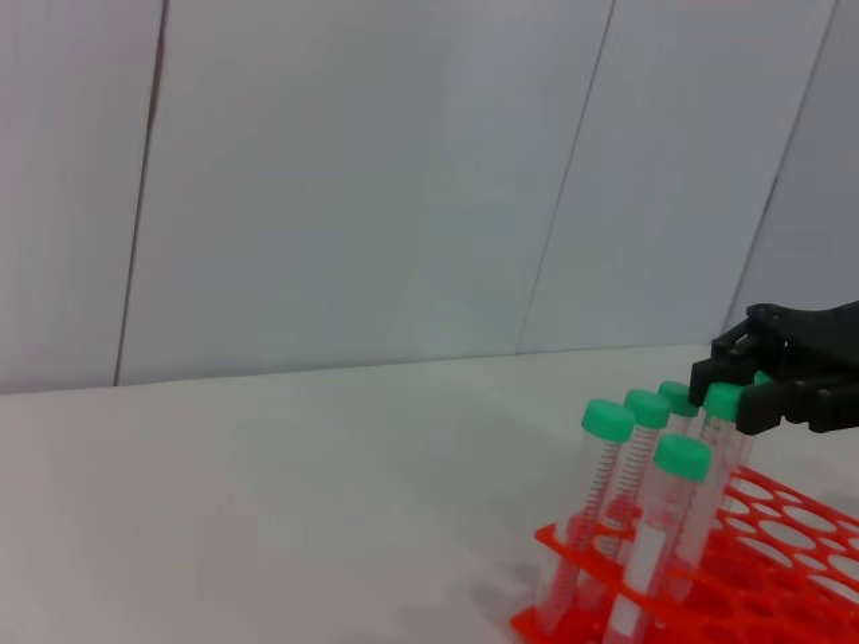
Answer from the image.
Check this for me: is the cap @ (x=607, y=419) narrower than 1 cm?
No
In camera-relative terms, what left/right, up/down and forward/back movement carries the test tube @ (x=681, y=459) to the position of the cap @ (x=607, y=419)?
Left: 2.1 cm, up: 1.2 cm, forward: 3.2 cm
